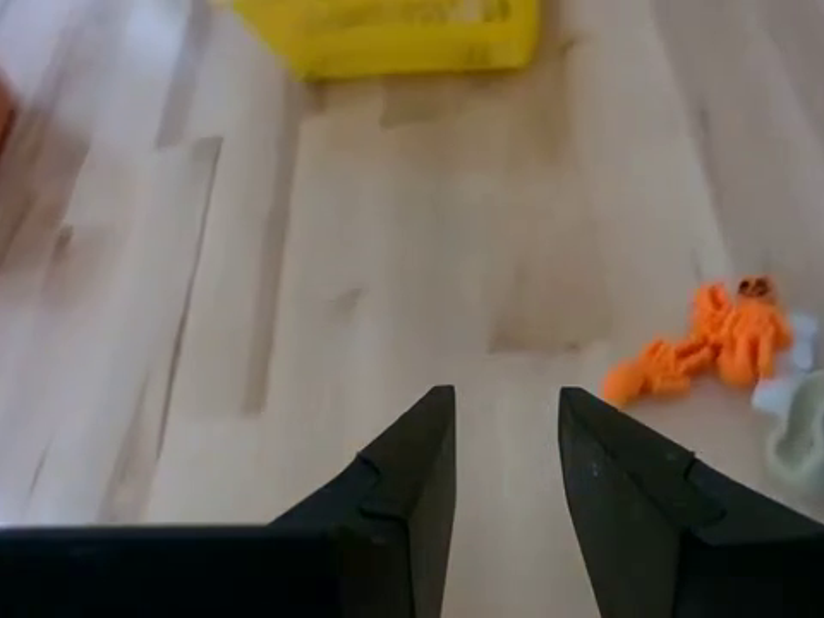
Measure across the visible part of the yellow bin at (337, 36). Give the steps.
Actual size ≈ 12.9 cm
Edges: (265, 39), (536, 39)
Size in pixels = 536 − 265 = 271 px
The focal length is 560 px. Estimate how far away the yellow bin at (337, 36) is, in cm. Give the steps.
Depth = focal length × actual size ÷ size in pixels = 560 × 12.9 ÷ 271 = 26.7 cm
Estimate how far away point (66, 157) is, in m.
0.31
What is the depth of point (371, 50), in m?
0.26
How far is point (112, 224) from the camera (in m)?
0.28
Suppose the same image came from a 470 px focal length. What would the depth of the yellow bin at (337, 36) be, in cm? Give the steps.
Depth = focal length × actual size ÷ size in pixels = 470 × 12.9 ÷ 271 = 22.4 cm
